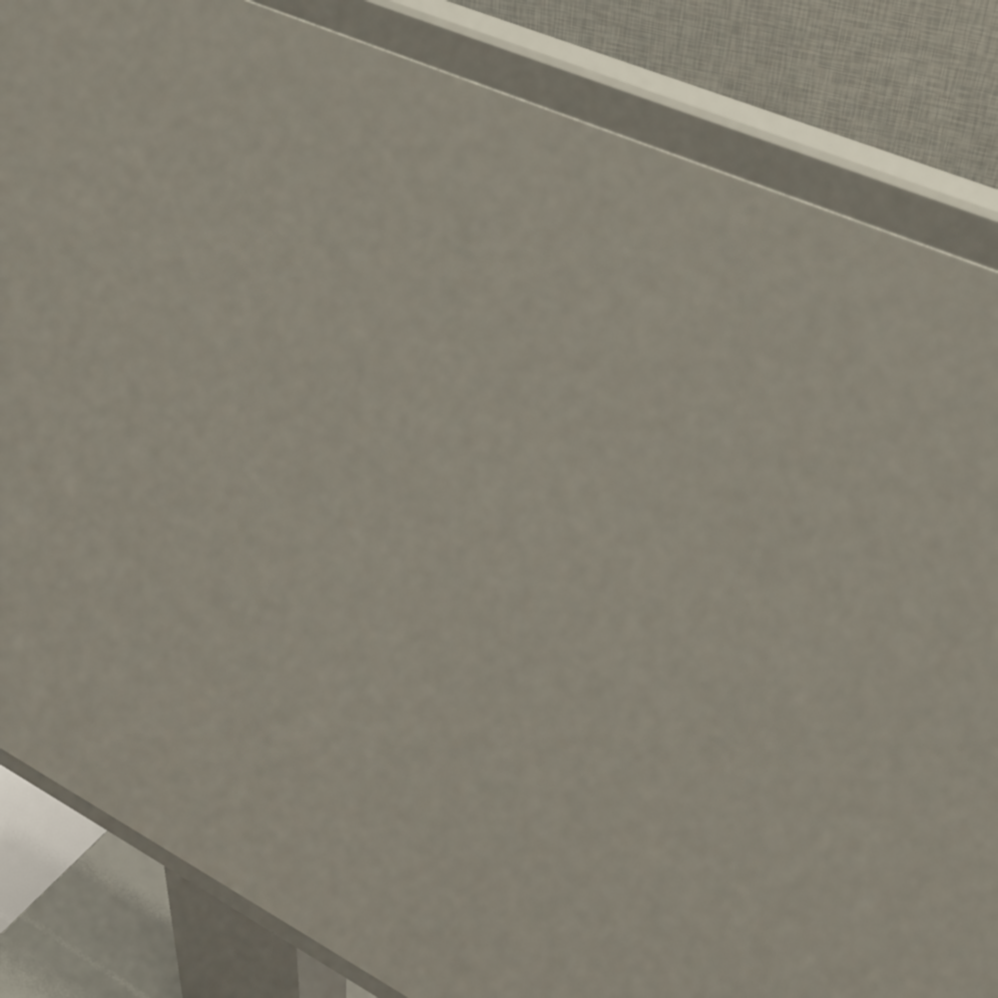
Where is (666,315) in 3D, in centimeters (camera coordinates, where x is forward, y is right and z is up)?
(30.4, 2.9, 3.2)

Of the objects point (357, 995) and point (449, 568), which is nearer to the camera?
point (449, 568)

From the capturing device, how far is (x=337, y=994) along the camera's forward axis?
1.957ft

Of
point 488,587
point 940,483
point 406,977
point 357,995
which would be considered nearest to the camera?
point 940,483

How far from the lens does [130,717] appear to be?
1.644 feet

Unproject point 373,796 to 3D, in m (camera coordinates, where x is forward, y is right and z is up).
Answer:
(0.450, -0.033, -0.078)

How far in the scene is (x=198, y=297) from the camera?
37.5 cm

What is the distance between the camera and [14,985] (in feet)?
2.095

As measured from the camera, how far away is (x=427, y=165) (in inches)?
12.43

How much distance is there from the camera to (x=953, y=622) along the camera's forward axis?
0.307m

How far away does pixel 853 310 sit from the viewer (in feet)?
0.924

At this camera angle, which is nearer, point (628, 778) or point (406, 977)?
point (628, 778)

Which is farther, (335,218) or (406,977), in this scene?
(406,977)

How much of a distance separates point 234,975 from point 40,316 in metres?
0.269

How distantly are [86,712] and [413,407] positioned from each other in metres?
0.208

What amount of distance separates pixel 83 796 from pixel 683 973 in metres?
0.222

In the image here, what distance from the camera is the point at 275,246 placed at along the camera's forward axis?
35.1cm

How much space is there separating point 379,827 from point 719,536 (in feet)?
0.556

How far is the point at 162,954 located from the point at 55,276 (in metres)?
0.337

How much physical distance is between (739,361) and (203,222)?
0.406ft

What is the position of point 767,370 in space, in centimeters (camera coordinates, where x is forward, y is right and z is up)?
(29.8, 4.6, 2.2)

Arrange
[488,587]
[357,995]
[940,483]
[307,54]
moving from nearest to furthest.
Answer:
[940,483] → [307,54] → [488,587] → [357,995]

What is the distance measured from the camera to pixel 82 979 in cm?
64.2
